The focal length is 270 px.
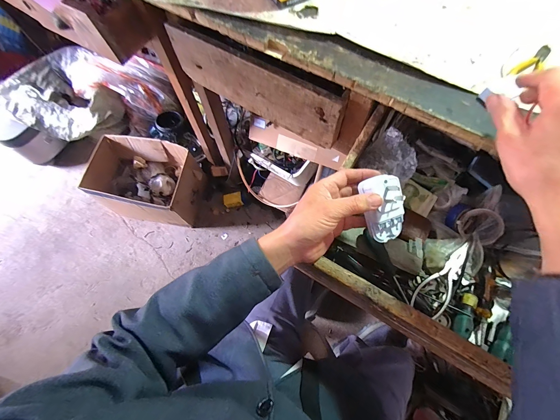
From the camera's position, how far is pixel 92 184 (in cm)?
100.0

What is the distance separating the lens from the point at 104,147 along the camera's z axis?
982 millimetres

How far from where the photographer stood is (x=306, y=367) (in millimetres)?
484

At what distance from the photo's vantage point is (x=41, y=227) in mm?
1134

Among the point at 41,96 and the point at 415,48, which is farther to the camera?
the point at 41,96

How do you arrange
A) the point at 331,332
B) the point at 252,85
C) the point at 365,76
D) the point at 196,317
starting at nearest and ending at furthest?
the point at 196,317 < the point at 365,76 < the point at 252,85 < the point at 331,332

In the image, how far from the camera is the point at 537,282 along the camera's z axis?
8.93 inches

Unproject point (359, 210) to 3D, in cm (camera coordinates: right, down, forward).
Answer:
(9.3, 0.0, 31.3)

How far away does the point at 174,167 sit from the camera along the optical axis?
110.8 cm

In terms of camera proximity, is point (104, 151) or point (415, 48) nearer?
point (415, 48)

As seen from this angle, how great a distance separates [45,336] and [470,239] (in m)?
1.387

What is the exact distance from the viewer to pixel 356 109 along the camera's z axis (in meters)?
0.492

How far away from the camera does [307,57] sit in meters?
0.384

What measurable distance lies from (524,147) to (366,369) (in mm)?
468

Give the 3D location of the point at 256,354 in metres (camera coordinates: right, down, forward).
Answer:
(-0.040, 0.251, 0.461)

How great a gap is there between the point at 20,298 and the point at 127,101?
2.884 feet

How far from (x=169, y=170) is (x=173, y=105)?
347mm

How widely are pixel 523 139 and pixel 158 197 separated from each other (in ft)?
3.607

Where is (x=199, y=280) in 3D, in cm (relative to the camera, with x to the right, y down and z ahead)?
(-9.9, 8.7, 32.8)

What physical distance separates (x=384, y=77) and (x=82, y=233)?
1.267 metres

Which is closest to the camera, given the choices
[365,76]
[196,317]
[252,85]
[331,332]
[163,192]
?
[196,317]

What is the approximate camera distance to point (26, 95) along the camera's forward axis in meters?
1.051
